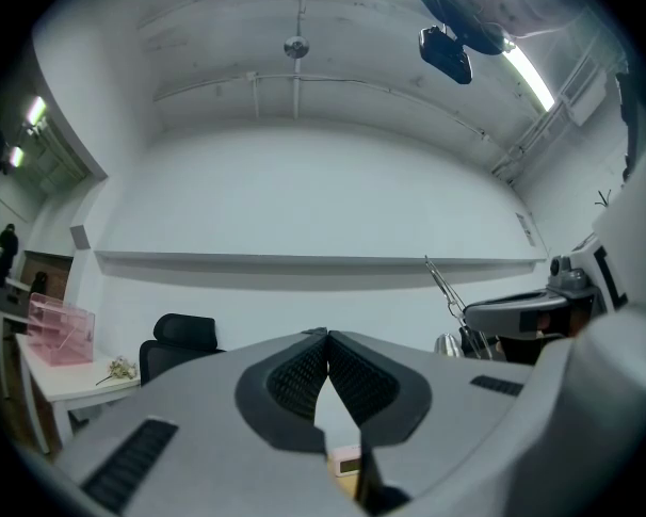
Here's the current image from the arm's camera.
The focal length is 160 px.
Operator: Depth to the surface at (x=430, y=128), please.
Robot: 55.0 inches
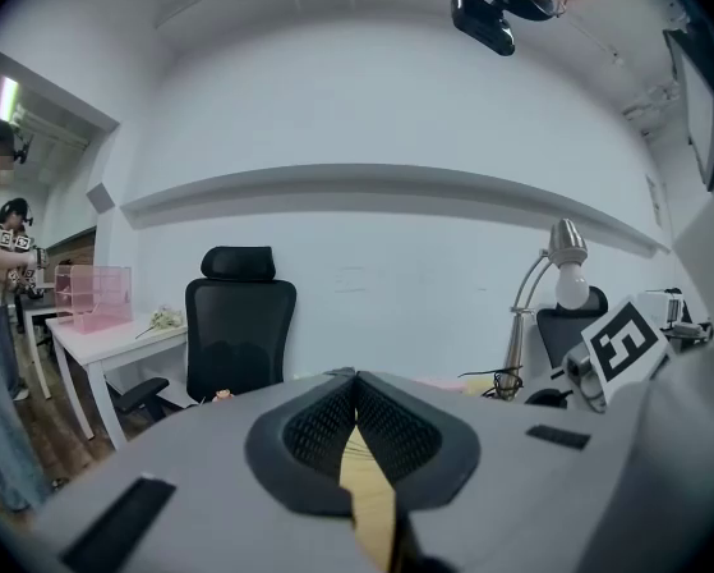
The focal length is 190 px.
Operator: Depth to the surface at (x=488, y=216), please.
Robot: 31.4 inches
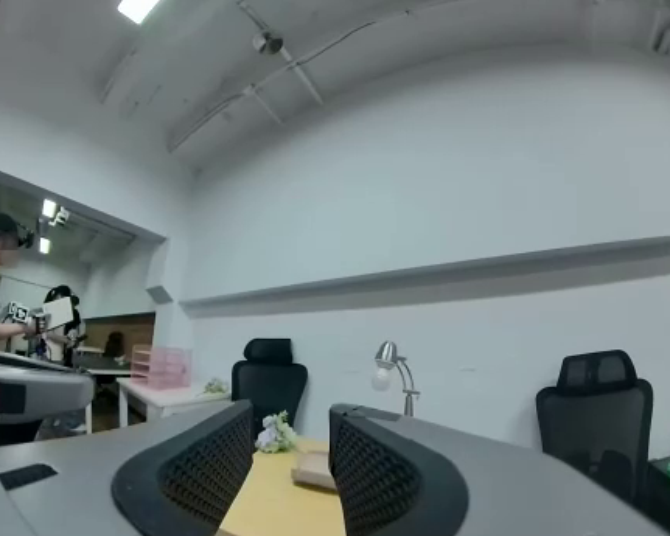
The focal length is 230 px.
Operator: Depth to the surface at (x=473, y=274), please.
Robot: 44.1 inches
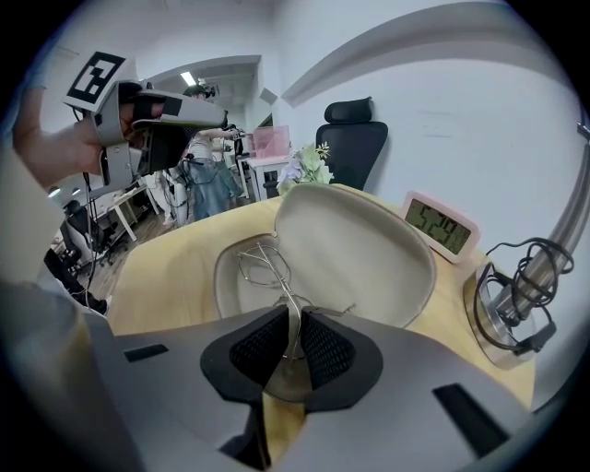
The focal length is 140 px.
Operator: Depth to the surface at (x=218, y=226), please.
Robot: 9.6 inches
